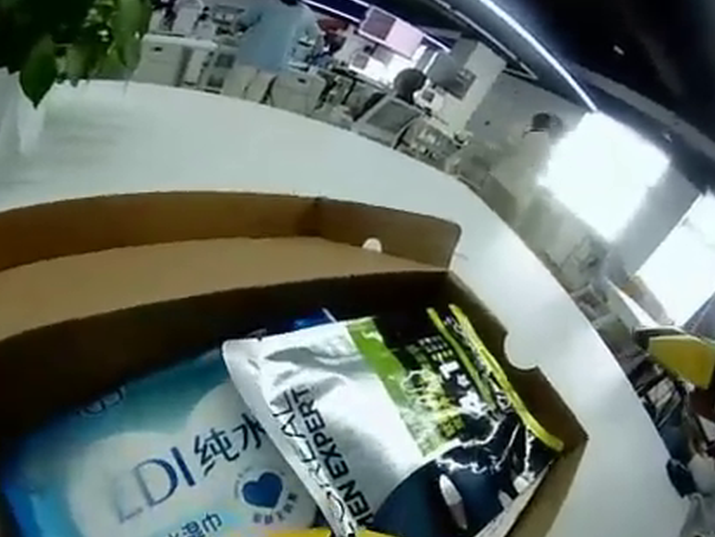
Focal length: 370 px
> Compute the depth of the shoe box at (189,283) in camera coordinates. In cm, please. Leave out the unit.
14
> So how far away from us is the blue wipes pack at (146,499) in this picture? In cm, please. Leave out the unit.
10
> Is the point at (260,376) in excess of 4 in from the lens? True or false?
true
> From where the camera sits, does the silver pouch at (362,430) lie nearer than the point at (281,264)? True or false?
true
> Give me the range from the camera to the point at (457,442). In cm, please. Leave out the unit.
15
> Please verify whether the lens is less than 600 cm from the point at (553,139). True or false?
true
